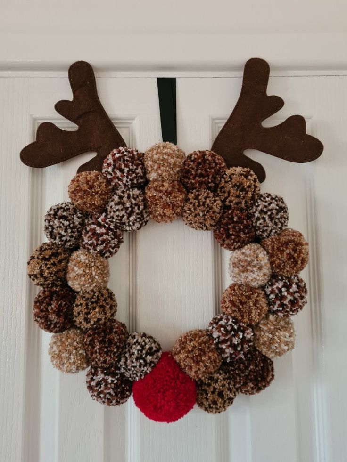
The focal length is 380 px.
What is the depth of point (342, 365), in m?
0.585
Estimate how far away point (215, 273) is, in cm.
58.6
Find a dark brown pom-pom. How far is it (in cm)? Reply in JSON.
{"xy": [202, 170], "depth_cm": 53.6}
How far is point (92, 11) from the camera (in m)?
0.598
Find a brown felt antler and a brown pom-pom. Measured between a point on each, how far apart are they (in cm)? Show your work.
Brown felt antler: pixel (258, 134), depth ≈ 57.2 cm
Brown pom-pom: pixel (196, 354), depth ≈ 51.4 cm
Offset across the image ≈ 33.1 cm
Depth offset = 57.2 - 51.4 = 5.8 cm
Distance = sqrt(offset across the image^2 + depth offset^2) = sqrt(33.1^2 + 5.8^2) = 33.6 cm
